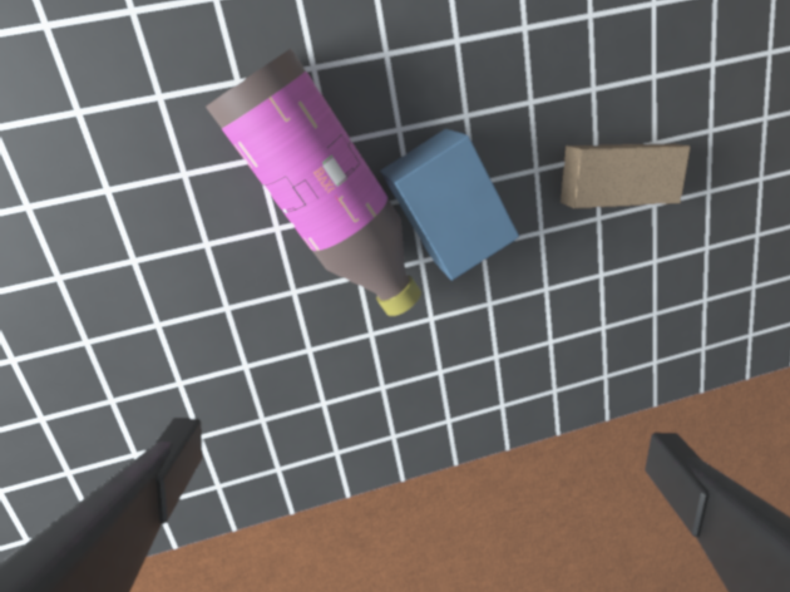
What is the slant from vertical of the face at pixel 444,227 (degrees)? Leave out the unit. 90
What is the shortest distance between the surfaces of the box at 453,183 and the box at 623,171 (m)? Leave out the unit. 0.057
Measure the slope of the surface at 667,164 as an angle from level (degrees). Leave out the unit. 0
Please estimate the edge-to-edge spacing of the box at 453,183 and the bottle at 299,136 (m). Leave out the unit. 0.007
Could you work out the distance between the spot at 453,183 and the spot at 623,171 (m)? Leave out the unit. 0.146
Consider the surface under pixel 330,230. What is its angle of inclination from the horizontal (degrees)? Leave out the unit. 22
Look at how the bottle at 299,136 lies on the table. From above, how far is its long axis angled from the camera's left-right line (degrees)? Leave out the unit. 58
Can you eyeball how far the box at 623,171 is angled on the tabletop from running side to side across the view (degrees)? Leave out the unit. 0
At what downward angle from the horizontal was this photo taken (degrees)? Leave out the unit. 66
